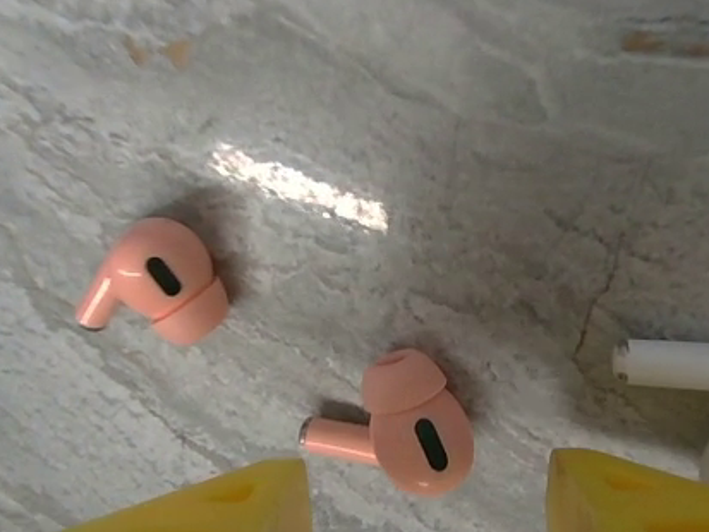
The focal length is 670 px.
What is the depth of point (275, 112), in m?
0.101
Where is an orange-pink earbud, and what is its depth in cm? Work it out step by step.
Pixel: (416, 435)
Edge pixels: (362, 396), (444, 493)
Apparent size = √((444 - 362)² + (493 - 396)²) = 127 px
Real size ≈ 1.9 cm
Distance = focal length · real size / apparent size = 670 · 1.9 / 127 = 10.0 cm
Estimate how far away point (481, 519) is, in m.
0.117
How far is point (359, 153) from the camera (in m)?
0.099
